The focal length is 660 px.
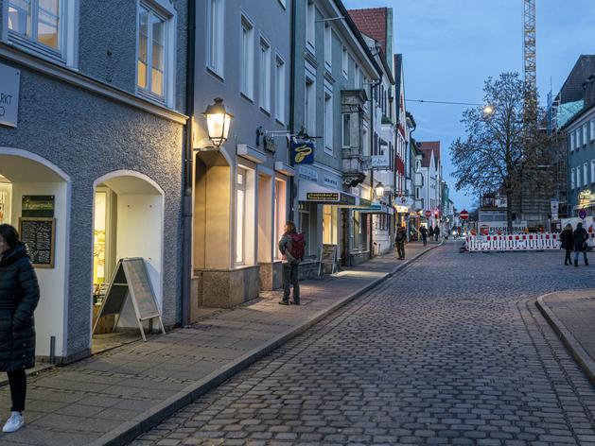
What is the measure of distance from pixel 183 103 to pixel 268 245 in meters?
5.95

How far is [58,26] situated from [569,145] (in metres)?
59.7

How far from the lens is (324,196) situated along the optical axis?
731 inches

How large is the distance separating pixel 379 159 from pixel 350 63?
406 centimetres

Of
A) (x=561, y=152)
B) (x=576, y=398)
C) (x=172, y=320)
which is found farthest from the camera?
(x=561, y=152)

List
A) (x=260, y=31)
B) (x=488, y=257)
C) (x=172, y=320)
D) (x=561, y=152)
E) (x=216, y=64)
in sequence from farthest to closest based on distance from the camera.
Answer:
1. (x=561, y=152)
2. (x=488, y=257)
3. (x=260, y=31)
4. (x=216, y=64)
5. (x=172, y=320)

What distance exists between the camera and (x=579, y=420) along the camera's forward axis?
5732mm

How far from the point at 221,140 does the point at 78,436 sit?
6523 mm

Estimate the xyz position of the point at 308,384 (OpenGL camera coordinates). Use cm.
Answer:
(12, -175, -716)

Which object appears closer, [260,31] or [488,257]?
[260,31]

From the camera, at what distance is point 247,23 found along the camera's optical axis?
46.6 feet

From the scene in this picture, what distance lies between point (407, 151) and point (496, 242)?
1632 centimetres

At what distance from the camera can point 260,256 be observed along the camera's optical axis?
53.0 feet

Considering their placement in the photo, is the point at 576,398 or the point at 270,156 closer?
the point at 576,398

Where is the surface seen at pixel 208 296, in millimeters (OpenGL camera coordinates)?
(-1738, -1433, -12874)

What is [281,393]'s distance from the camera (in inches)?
267

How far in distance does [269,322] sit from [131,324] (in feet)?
7.98

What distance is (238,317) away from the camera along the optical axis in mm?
11718

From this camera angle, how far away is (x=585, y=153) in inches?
2155

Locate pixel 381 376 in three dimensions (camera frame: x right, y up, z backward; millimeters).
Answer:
(948, -1731, -7419)

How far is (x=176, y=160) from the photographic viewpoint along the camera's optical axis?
34.6ft

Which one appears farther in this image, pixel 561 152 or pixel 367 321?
pixel 561 152

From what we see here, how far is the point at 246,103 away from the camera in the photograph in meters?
14.2
